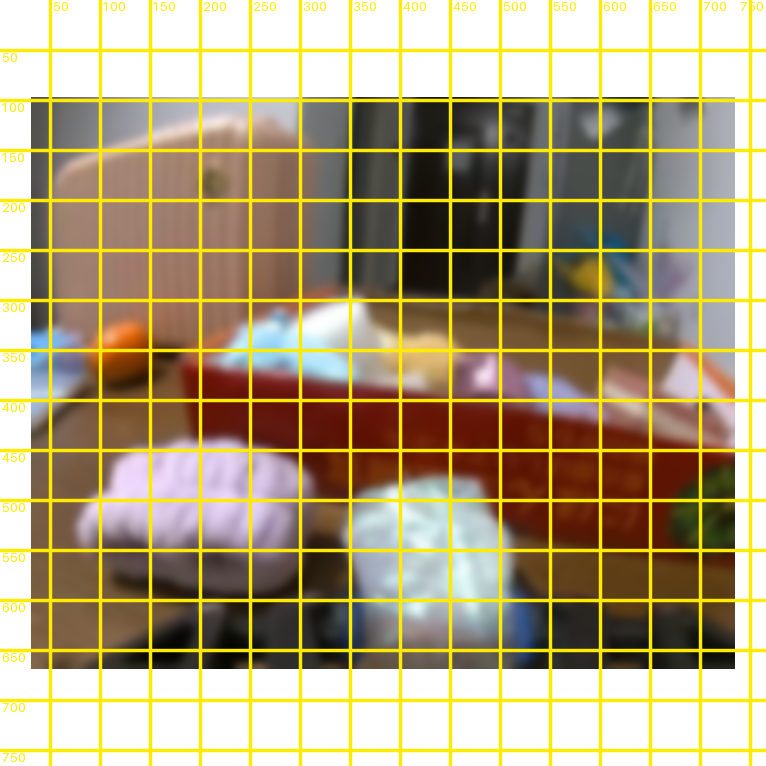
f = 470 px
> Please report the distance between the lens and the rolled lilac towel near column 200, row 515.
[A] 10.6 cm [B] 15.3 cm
B
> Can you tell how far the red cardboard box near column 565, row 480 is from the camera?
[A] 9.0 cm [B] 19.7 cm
B
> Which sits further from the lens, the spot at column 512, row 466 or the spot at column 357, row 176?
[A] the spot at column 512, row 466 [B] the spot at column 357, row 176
B
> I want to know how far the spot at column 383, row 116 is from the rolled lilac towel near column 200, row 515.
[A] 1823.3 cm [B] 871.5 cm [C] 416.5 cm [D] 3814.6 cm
C
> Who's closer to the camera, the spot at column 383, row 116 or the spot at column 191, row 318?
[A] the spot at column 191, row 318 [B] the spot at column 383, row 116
A
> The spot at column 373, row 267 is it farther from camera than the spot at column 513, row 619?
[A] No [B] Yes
B
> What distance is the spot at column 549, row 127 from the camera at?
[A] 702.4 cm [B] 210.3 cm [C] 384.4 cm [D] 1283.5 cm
C
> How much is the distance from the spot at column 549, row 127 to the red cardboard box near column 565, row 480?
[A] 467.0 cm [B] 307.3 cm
A
